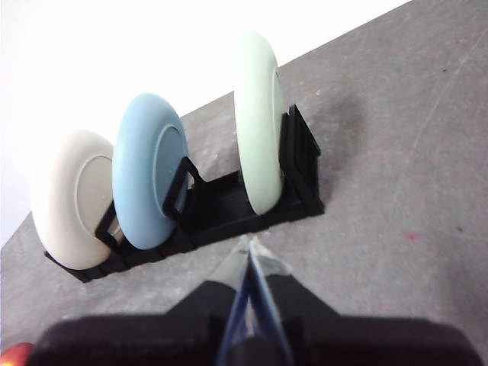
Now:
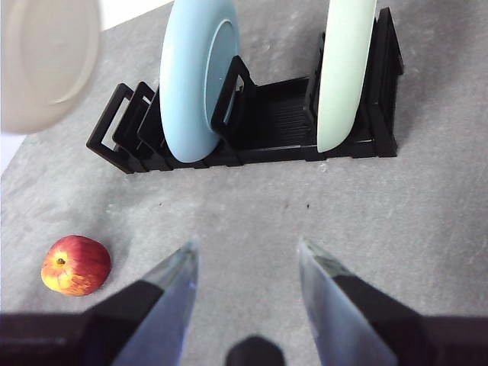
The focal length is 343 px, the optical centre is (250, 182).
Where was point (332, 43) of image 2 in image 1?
[240, 113]
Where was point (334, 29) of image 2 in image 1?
[240, 103]
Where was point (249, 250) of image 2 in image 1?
hidden
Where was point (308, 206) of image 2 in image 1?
hidden
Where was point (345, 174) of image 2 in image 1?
[285, 236]
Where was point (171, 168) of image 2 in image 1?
[128, 267]
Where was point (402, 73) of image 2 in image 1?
[319, 154]
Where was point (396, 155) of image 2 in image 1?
[323, 212]
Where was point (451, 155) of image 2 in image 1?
[365, 204]
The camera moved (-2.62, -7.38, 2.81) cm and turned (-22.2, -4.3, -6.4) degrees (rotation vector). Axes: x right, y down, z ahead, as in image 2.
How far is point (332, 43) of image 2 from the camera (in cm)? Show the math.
In image 1: (240, 113)
Lens distortion: small
Corrected for the turn = (240, 113) rotated by (22.2, 4.3, 6.4) degrees = (284, -45)
Parallax in y = -45 − 43 = -88 px
Pixels from centre = -45 − 182 = -227 px
Depth = (focal length × move down − pixels from centre × move ahead) ÷ parallax = (343 × (-7.38) − (-227) × 2.81) ÷ (-88) = (-2531.34 − (-637.87)) ÷ (-88) = -1893.47 ÷ (-88) = 21.5 cm
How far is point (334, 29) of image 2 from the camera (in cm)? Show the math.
In image 1: (240, 103)
Lens distortion: small
Corrected for the turn = (240, 103) rotated by (22.2, 4.3, 6.4) degrees = (286, -59)
Parallax in y = -59 − 29 = -88 px
Pixels from centre = -59 − 182 = -241 px
Depth = (focal length × move down − pixels from centre × move ahead) ÷ parallax = (343 × (-7.38) − (-241) × 2.81) ÷ (-88) = (-2531.34 − (-677.21)) ÷ (-88) = -1854.13 ÷ (-88) = 21.1 cm
